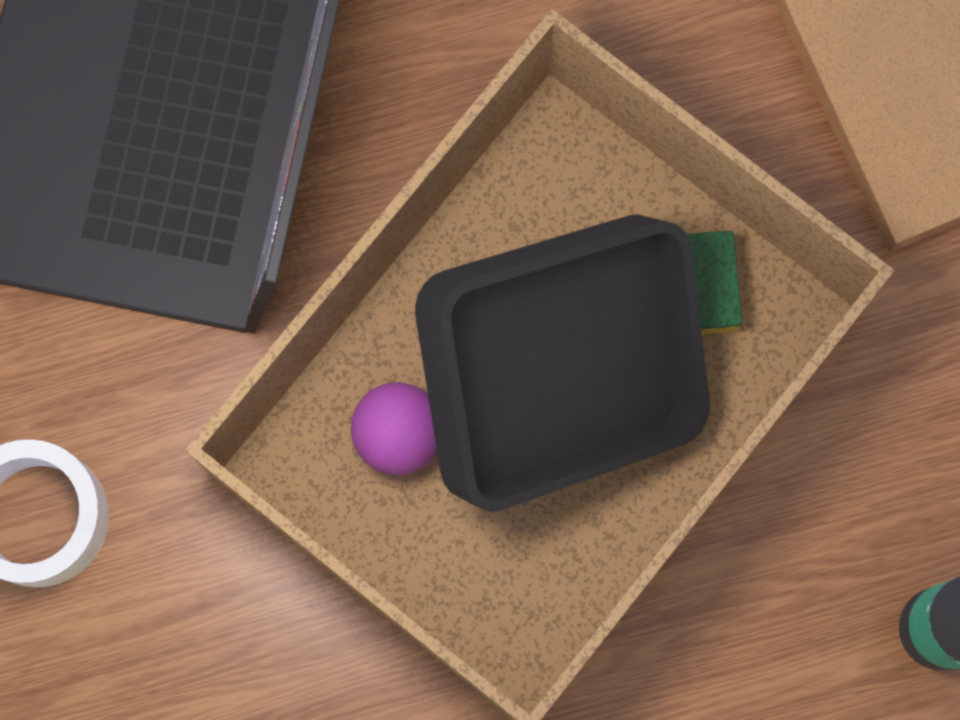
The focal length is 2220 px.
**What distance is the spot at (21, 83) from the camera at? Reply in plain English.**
166 cm from the camera.

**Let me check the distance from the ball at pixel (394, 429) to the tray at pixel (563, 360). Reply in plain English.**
Close to 13 cm.

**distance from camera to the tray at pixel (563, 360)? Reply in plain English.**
I'd say 156 cm.

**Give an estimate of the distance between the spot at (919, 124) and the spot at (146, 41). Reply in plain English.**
About 58 cm, straight-line.

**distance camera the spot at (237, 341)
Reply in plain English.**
164 cm from the camera.

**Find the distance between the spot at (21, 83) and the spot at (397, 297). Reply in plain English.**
roughly 33 cm

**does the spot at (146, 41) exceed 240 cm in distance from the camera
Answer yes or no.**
No

